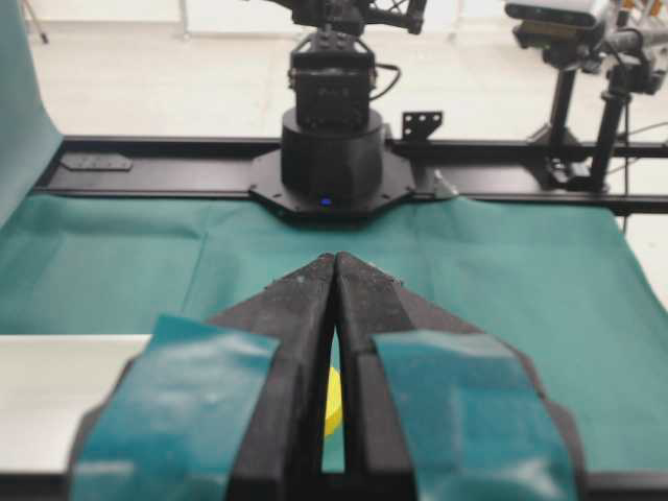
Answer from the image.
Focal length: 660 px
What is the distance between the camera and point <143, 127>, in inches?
113.2 inches

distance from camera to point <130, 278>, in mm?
675 millimetres

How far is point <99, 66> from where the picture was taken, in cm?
369.2 centimetres

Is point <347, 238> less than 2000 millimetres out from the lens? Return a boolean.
true

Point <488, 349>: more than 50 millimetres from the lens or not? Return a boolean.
true

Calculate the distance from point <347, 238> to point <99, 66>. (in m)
3.368 metres

